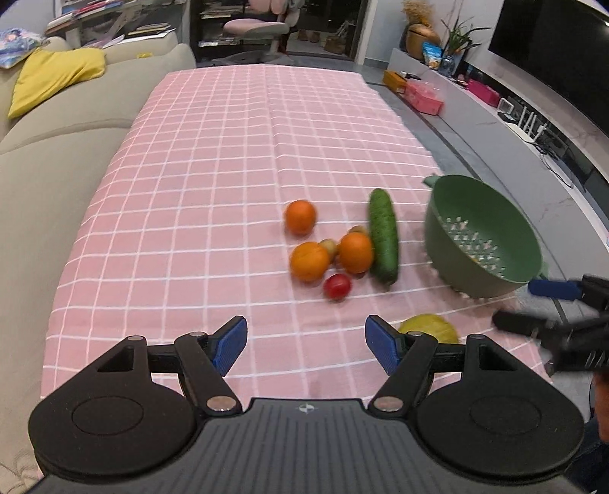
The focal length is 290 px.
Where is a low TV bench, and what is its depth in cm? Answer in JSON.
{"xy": [472, 116], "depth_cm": 147.6}
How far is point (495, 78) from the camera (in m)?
1.40
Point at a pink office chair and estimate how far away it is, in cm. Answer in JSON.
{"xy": [255, 28], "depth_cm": 148.8}
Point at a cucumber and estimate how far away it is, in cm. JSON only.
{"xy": [382, 236], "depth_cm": 33.2}
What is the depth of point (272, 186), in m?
0.41
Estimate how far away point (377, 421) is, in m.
0.05
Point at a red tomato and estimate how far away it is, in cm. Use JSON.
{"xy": [337, 286], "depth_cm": 29.6}
